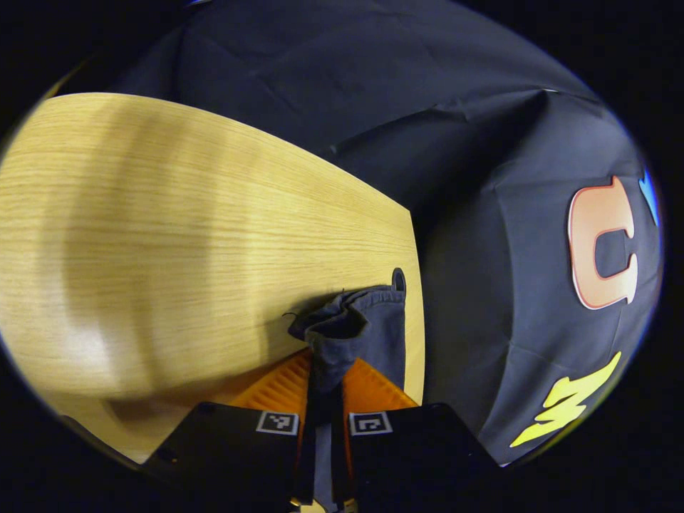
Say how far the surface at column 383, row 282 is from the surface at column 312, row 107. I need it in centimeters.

45.1 cm

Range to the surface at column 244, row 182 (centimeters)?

13.6 cm

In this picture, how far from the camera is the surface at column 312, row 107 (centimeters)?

40.6 cm

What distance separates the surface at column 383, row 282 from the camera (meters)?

0.284 m

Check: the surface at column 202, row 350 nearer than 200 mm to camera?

Yes

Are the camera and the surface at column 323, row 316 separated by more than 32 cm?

No

